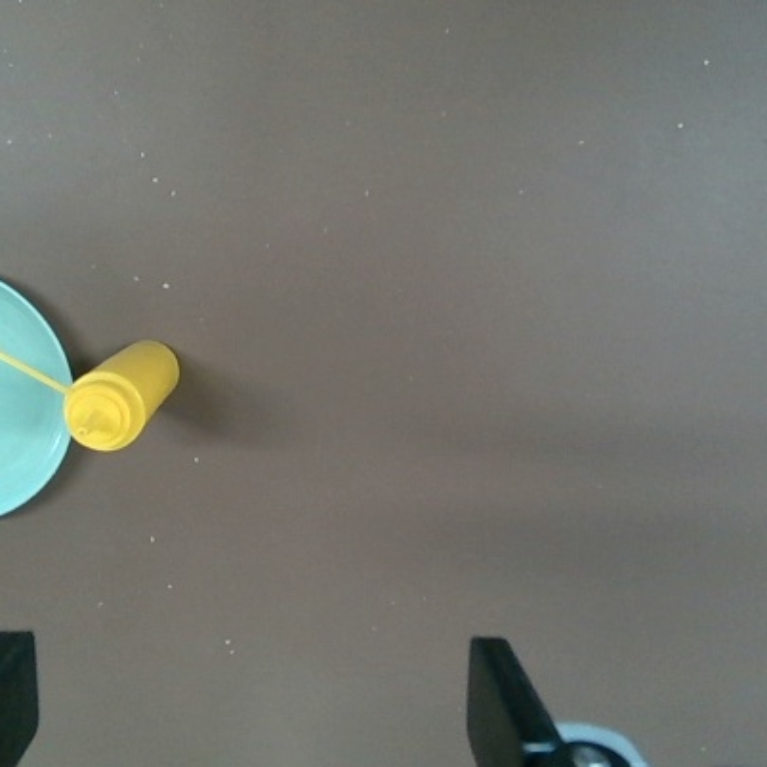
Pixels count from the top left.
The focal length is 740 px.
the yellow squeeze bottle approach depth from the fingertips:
26.3 centimetres
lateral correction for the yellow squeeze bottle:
Left
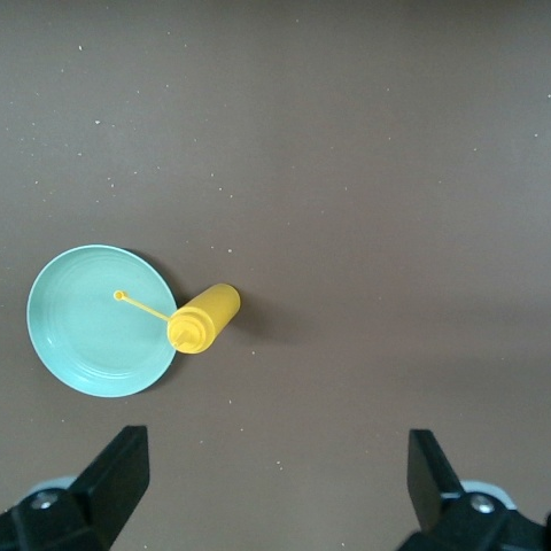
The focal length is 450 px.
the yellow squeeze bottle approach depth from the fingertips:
27.4 centimetres
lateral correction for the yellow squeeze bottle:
Left
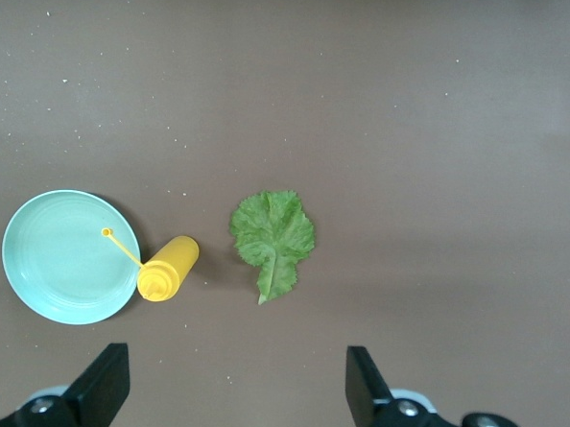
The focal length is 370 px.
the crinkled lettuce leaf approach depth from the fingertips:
37.4 centimetres
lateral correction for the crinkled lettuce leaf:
Right
